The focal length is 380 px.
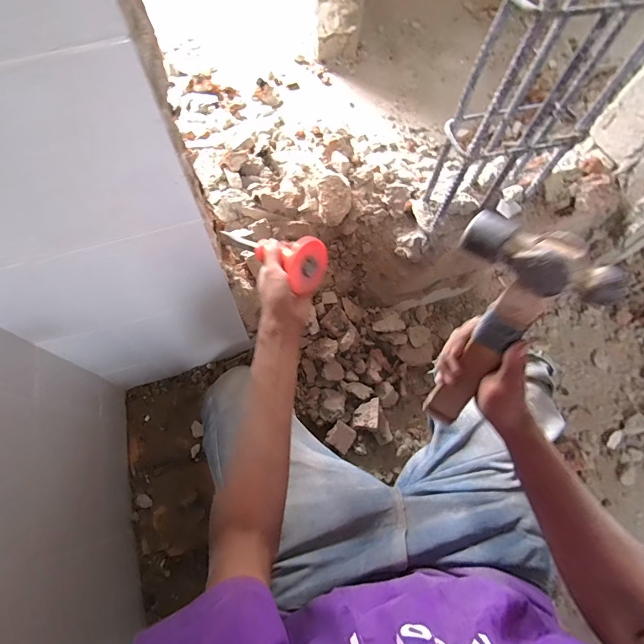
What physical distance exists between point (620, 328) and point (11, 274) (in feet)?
3.835

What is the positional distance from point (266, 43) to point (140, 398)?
4.235 ft

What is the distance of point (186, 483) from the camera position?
799 millimetres

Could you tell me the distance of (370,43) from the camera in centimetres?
133.4

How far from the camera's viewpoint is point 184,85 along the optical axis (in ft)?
3.926

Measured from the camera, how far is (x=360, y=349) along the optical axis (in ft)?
2.835

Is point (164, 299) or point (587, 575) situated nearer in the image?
point (587, 575)

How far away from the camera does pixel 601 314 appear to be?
0.945 metres

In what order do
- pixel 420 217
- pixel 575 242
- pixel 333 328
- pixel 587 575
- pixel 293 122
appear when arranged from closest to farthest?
pixel 575 242
pixel 587 575
pixel 420 217
pixel 333 328
pixel 293 122

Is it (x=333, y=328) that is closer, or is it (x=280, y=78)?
(x=333, y=328)

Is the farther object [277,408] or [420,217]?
[420,217]

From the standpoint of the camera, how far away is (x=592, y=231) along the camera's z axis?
821 mm

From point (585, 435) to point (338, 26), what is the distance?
1333 mm

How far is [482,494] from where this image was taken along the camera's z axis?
547 millimetres

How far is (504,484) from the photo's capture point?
0.549 metres

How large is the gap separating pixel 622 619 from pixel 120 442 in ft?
2.637

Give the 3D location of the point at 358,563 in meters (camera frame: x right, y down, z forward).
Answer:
(0.040, 0.294, 0.499)

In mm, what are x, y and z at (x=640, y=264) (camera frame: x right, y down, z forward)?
(705, -134, 922)

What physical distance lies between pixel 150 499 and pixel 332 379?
0.443 m

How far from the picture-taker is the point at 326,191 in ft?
2.382

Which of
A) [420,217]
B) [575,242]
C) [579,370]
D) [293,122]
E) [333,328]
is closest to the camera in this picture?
[575,242]

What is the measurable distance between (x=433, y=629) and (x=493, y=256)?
314mm

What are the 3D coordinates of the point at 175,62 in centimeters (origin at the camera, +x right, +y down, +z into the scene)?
(-55.5, -97.8, 130.4)
